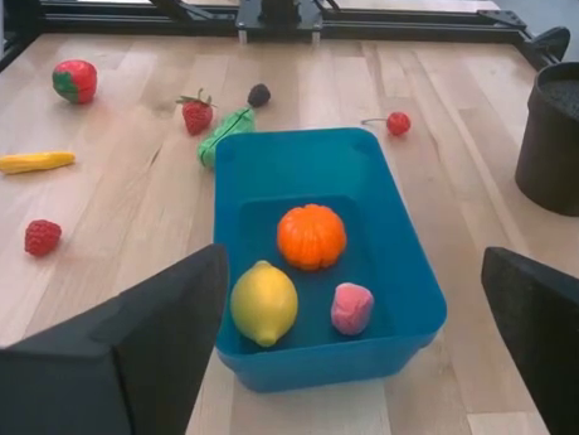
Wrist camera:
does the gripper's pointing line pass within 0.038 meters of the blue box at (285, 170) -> No.
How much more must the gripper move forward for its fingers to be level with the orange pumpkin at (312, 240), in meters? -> 0.17 meters.
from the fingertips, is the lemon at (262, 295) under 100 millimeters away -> No.
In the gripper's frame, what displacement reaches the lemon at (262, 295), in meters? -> Left by 0.04 meters, then down by 0.08 meters, then forward by 0.12 meters.
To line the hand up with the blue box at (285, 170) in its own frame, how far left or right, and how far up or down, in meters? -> Left by 0.04 meters, then down by 0.04 meters.
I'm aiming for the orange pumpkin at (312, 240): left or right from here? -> Left.
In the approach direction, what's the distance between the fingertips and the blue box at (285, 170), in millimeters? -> 247 millimeters.
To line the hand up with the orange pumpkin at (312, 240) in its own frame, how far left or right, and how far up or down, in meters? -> Left by 0.01 meters, then down by 0.07 meters.
